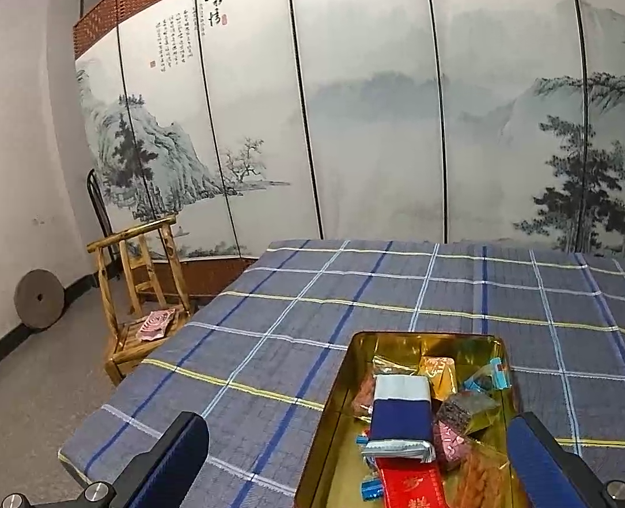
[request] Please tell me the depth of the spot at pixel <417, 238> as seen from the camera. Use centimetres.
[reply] The depth is 128.7 centimeters.
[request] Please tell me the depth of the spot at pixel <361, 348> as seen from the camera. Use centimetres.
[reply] The depth is 40.6 centimeters.
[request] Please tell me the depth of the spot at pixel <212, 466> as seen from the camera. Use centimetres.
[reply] The depth is 30.7 centimeters.
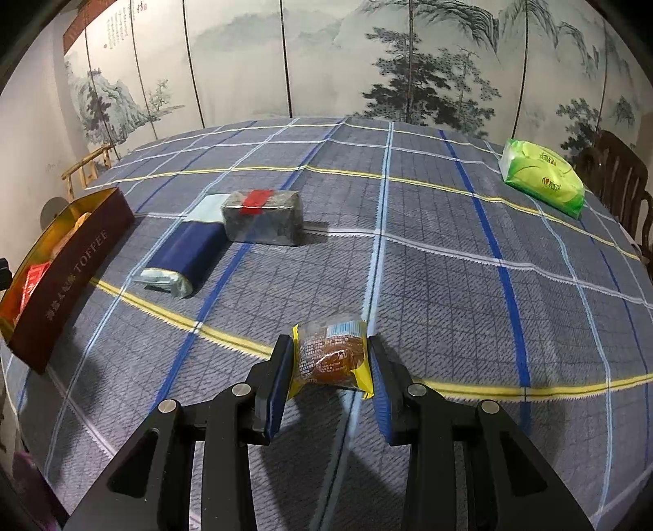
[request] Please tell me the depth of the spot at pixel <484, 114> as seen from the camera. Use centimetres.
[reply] The depth is 70.7 centimeters.
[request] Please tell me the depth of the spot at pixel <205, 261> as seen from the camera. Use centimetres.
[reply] The depth is 17.5 centimeters.
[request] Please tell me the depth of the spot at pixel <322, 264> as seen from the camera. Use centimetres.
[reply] The depth is 17.5 centimeters.
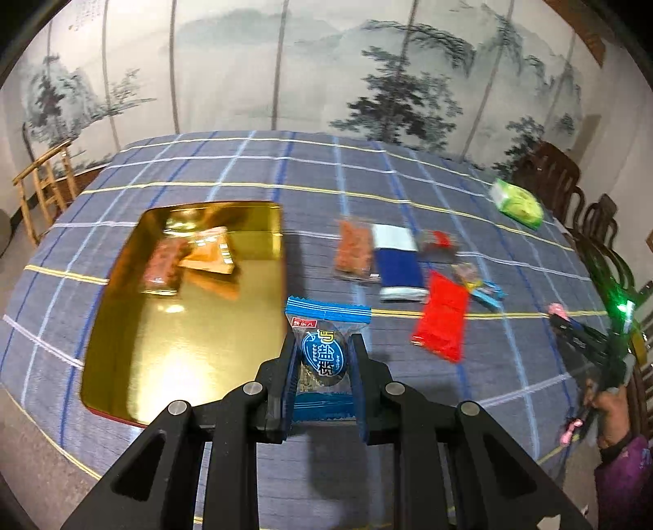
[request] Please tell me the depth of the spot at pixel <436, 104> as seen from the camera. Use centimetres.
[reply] The depth is 86.5 centimeters.
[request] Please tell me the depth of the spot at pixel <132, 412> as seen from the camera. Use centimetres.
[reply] The depth is 15.1 centimeters.
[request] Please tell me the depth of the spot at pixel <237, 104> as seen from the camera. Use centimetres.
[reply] The depth is 87.3 centimeters.
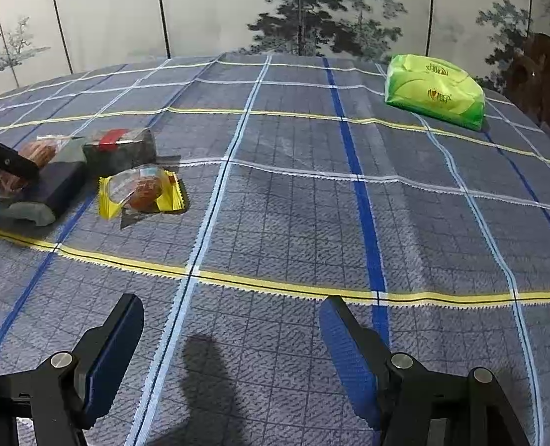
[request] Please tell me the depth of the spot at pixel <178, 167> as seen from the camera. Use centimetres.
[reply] The depth is 24.1 centimeters.
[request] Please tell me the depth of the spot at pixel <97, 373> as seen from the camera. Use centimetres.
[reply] The depth is 6.3 centimeters.
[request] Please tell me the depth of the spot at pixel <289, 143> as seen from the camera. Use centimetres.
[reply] The depth is 26.9 centimeters.
